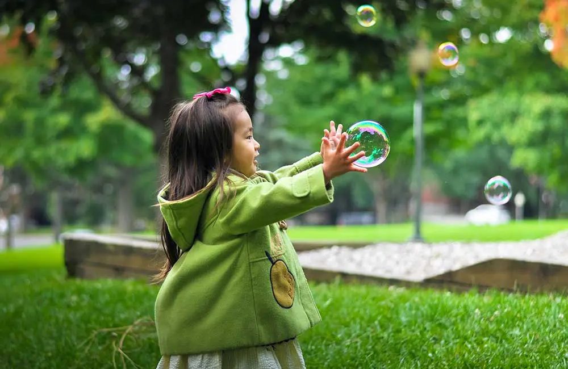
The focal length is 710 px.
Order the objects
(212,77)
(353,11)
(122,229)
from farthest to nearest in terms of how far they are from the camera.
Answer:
(122,229), (212,77), (353,11)

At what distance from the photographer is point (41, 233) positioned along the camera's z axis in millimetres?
43594

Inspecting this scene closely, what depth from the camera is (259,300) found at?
2.63m

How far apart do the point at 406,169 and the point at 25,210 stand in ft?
75.9

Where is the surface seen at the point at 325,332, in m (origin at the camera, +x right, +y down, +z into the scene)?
(0.27, 0.96, 4.56)

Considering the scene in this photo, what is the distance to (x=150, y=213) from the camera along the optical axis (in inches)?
1615

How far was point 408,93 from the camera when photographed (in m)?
21.5

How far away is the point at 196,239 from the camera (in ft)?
9.06

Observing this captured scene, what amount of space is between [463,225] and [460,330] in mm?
16592

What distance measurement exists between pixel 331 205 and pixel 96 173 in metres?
16.4

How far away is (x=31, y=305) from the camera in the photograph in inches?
249

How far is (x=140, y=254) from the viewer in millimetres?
7746

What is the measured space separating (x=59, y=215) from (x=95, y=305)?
1036 inches

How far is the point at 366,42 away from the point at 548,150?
541 inches

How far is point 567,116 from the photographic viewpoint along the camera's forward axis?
20.2 metres

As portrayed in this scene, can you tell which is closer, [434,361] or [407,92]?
[434,361]

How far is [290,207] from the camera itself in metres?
2.44

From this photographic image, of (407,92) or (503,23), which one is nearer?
(503,23)

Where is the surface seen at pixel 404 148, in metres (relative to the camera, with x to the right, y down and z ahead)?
(3.56, -1.06, 20.86)

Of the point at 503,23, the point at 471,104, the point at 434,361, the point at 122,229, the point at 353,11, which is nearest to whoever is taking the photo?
the point at 434,361

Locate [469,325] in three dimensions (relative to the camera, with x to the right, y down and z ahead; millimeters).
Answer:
(1101, 838, 4199)

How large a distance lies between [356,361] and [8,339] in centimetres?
270

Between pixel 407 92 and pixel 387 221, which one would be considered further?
pixel 387 221
